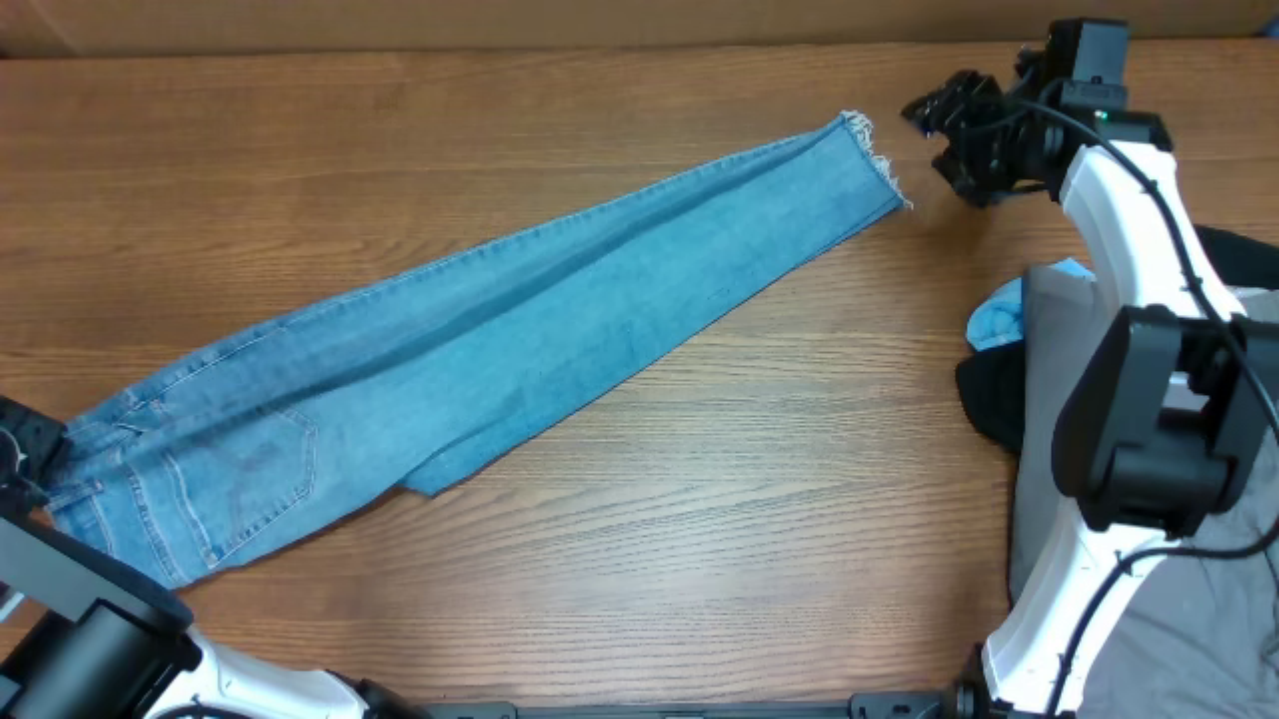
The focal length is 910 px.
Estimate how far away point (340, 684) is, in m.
0.687
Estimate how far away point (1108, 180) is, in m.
0.619
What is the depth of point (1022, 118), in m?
0.776
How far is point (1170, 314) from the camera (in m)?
0.517
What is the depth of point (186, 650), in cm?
49.6
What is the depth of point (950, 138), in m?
0.813
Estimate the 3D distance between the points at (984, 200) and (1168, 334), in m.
0.381
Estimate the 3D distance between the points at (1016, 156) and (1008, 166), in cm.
1.8
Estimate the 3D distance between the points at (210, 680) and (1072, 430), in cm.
53.5
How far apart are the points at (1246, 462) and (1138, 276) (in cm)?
12.3
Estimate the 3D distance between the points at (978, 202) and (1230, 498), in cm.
40.8
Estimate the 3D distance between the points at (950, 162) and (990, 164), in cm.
4.4
